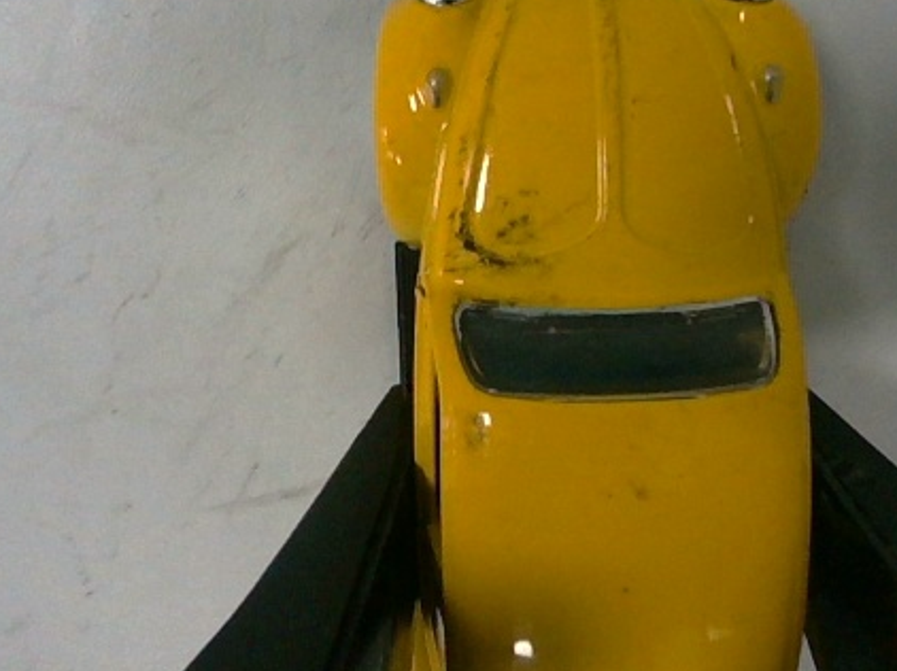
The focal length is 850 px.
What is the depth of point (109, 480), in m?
0.111
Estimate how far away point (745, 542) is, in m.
0.073
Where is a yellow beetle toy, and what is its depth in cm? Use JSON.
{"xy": [608, 334], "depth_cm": 7.8}
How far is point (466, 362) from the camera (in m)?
0.076
